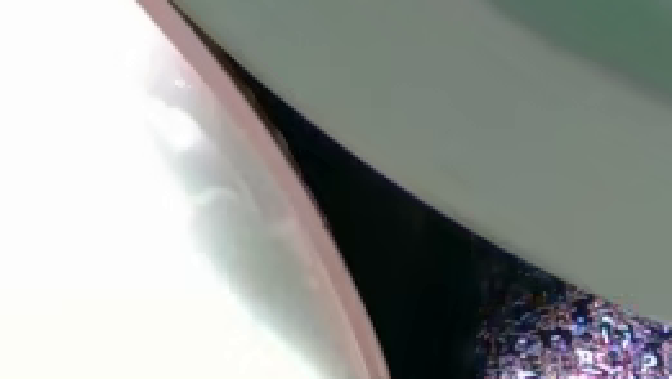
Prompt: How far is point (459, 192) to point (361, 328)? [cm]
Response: roughly 2.2 centimetres

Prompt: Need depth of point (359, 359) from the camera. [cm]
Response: roughly 9.2 centimetres

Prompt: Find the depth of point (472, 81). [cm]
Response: roughly 7.7 centimetres

